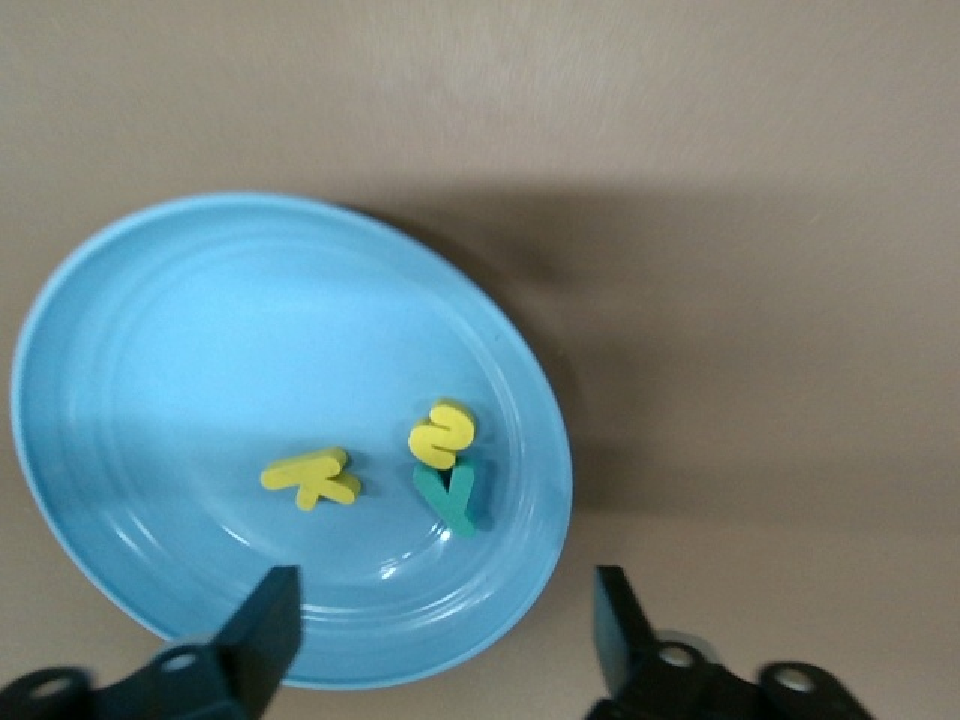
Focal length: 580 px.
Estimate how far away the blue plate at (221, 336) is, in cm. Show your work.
True size ≈ 19.3 cm
Edges: (21, 336), (563, 538)
Size in the image = √((563 − 21)² + (538 − 336)²) = 578 px
Distance = focal length × true size / size in the image = 580 × 19.3 / 578 = 19.4 cm
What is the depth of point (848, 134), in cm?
17.5
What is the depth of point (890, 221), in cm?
18.3
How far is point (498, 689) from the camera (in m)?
0.265
